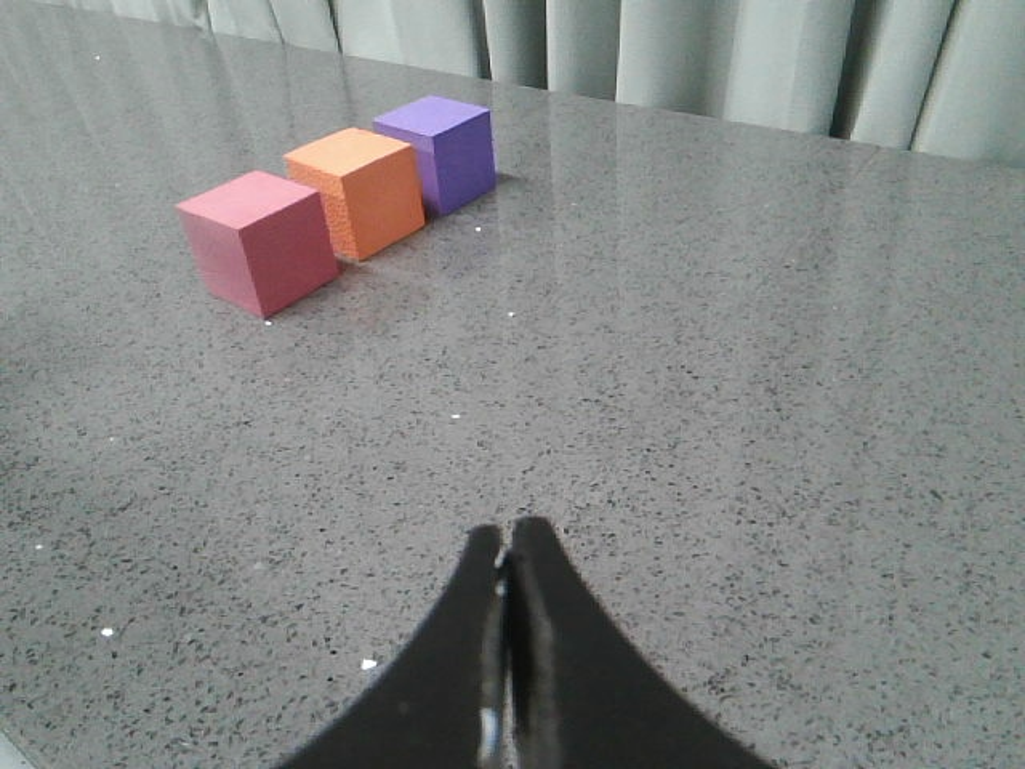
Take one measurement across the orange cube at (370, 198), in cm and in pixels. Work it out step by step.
Actual size: about 8.2 cm
Edges: (335, 133), (394, 241)
Size in the image = sqrt((394 - 335)^2 + (241 - 133)^2) = 123 px
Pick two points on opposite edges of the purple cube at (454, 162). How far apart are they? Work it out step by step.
Actual size: about 8.1 cm
Edges: (420, 99), (474, 197)
Size in the image = sqrt((474 - 420)^2 + (197 - 99)^2) = 112 px
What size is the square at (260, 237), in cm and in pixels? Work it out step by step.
Actual size: about 8.3 cm
Edges: (237, 179), (287, 305)
Size in the image = sqrt((287 - 237)^2 + (305 - 179)^2) = 136 px
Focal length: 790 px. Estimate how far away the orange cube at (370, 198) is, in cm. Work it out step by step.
Distance = focal length * actual size / size in the image = 790 * 8.2 / 123 = 52.7 cm
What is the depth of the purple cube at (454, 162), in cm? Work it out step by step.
Distance = focal length * actual size / size in the image = 790 * 8.1 / 112 = 57.1 cm
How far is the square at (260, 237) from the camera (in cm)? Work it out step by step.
Distance = focal length * actual size / size in the image = 790 * 8.3 / 136 = 48.2 cm
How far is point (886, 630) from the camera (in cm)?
28.0
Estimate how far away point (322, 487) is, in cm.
35.3
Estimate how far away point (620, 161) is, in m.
0.620
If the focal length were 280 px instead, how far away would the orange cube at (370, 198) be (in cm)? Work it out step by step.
Distance = focal length * actual size / size in the image = 280 * 8.2 / 123 = 18.7 cm
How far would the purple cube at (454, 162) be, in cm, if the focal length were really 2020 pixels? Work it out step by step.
Distance = focal length * actual size / size in the image = 2020 * 8.1 / 112 = 146.1 cm
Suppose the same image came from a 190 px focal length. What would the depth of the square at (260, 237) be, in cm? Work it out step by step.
Distance = focal length * actual size / size in the image = 190 * 8.3 / 136 = 11.6 cm
